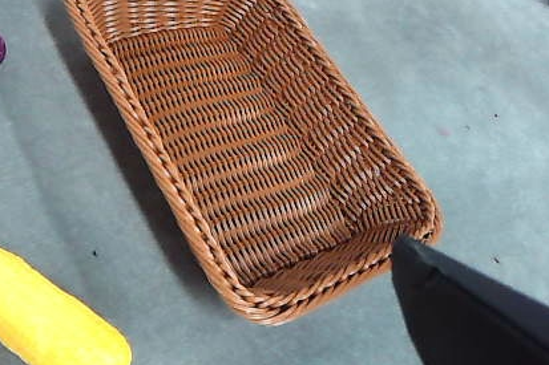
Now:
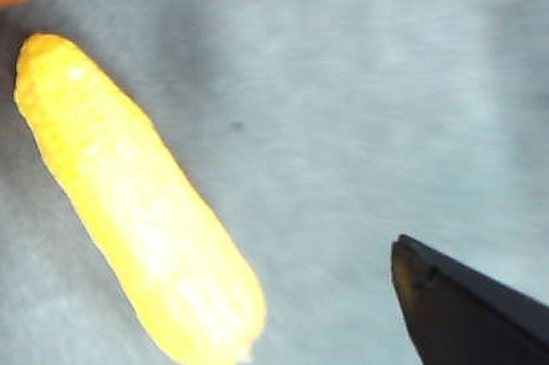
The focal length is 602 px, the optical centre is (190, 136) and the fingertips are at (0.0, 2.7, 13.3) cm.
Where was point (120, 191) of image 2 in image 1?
[10, 300]
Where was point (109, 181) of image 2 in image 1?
[1, 296]
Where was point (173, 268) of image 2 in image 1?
[55, 334]
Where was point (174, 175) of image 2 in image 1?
[44, 283]
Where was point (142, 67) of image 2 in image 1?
[18, 236]
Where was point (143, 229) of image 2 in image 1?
[29, 317]
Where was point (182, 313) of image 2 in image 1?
[69, 360]
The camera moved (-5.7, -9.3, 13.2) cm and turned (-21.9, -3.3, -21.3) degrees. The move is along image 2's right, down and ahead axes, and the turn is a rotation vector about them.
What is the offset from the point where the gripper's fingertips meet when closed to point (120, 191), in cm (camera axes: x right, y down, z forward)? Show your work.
Same point in image 1: (10, 300)
Lens distortion: small
With the camera's turn undone = (10, 300) rotated by (21.9, 3.3, 21.3) degrees = (45, 2)
Parallax in y = 2 - 191 = -189 px
Pixels from centre = 2 - 136 = -134 px
Depth = (focal length * move down - pixels from centre * move ahead) / parallax = (602 * (-9.3) - (-134) * 13.2) / (-189) = (-5598.6 - (-1768.8)) / (-189) = -3829.8 / (-189) = 20.3 cm
Right of the camera = (x - centre x) * depth / focal length = (120 - 190) * 20.3 / 602 = -2.4 cm
Down from the camera = (y - centre y) * depth / focal length = (191 - 136) * 20.3 / 602 = 1.9 cm
Offset = (right, down, depth) - fingertips = (-2.4, 1.9, 20.3) - (0.0, 2.7, 13.3) = (-2.4, -0.8, 7.0) cm
Between the fingers? no
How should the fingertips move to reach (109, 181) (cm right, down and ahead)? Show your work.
Same point in image 1: (1, 296)
Lens distortion: small
With the camera's turn undone = (1, 296) rotated by (21.9, 3.3, 21.3) degrees = (37, -5)
Parallax in y = -5 - 181 = -186 px
Pixels from centre = -5 - 136 = -141 px
Depth = (focal length * move down - pixels from centre * move ahead) / parallax = (602 * (-9.3) - (-141) * 13.2) / (-186) = (-5598.6 - (-1861.2)) / (-186) = -3737.4 / (-186) = 20.1 cm
Right of the camera = (x - centre x) * depth / focal length = (109 - 190) * 20.1 / 602 = -2.7 cm
Down from the camera = (y - centre y) * depth / focal length = (181 - 136) * 20.1 / 602 = 1.5 cm
Offset = (right, down, depth) - fingertips = (-2.7, 1.5, 20.1) - (0.0, 2.7, 13.3) = (-2.7, -1.2, 6.8) cm
Between the fingers? no
